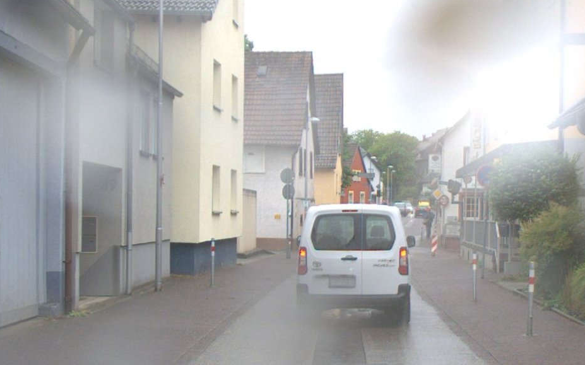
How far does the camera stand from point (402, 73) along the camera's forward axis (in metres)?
47.7

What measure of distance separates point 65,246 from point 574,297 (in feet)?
28.2

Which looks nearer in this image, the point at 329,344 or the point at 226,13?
the point at 329,344

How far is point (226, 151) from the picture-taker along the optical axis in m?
30.1

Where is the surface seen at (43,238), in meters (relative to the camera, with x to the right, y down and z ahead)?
(-3.78, 0.82, 15.81)

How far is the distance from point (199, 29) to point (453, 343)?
15364mm

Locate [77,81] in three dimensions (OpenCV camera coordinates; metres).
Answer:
(-3.44, -1.54, 16.76)

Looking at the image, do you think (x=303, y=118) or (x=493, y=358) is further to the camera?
(x=303, y=118)

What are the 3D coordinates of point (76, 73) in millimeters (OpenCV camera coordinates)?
(-3456, -1658, 16752)

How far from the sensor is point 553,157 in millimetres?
25416

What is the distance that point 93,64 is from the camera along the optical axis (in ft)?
57.6

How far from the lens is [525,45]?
113 ft

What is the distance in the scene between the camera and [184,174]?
2675 cm

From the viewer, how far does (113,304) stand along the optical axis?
1872 cm

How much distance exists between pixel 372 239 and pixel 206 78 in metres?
13.1

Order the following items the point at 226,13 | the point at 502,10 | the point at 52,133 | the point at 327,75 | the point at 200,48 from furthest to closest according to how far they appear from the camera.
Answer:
the point at 327,75 → the point at 502,10 → the point at 226,13 → the point at 200,48 → the point at 52,133

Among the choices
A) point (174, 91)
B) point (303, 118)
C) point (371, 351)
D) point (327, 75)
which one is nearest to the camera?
point (371, 351)

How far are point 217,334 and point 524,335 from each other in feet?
13.9

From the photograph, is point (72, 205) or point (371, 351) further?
point (72, 205)

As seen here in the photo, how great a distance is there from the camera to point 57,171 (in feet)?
53.0

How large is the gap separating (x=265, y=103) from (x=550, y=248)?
3524 cm

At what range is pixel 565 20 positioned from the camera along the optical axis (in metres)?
26.9

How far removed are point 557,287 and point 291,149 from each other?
32.8 metres
